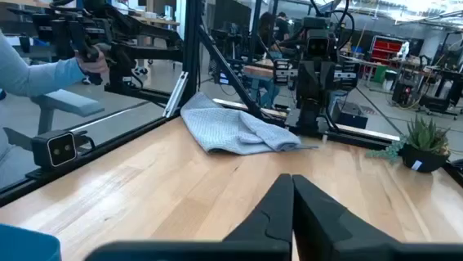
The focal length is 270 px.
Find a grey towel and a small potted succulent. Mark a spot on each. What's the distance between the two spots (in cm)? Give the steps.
Grey towel: pixel (225, 129), depth ≈ 66.5 cm
Small potted succulent: pixel (423, 150), depth ≈ 61.3 cm
Difference in the image plane ≈ 46.7 cm
Depth difference = 66.5 − 61.3 = 5.2 cm
Straight-line distance = √(difference in the image plane² + depth difference²) = √(46.7² + 5.2²) = 47.0 cm
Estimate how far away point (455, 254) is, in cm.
3.5
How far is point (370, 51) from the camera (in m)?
4.37
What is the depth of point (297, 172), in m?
0.54
